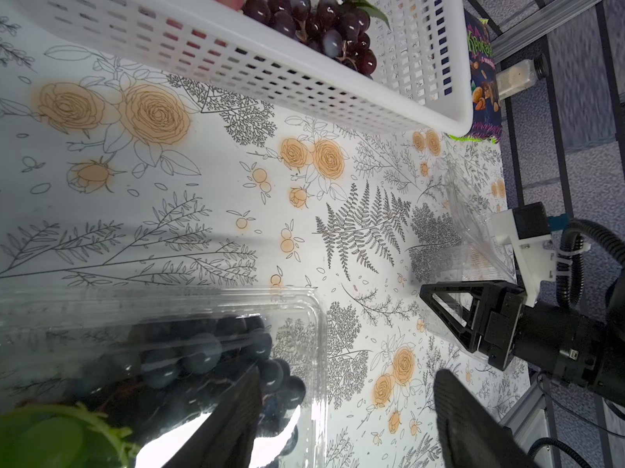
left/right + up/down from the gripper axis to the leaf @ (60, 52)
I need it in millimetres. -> 167 millimetres left, 107 millimetres up
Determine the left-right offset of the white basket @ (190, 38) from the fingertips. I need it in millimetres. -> 80 millimetres left
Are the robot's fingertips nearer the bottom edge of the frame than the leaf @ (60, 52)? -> yes
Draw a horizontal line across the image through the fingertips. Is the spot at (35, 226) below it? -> no
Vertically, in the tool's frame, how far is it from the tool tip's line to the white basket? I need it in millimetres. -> 111 millimetres up
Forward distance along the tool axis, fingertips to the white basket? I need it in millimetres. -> 103 millimetres
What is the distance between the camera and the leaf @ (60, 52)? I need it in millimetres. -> 155 millimetres
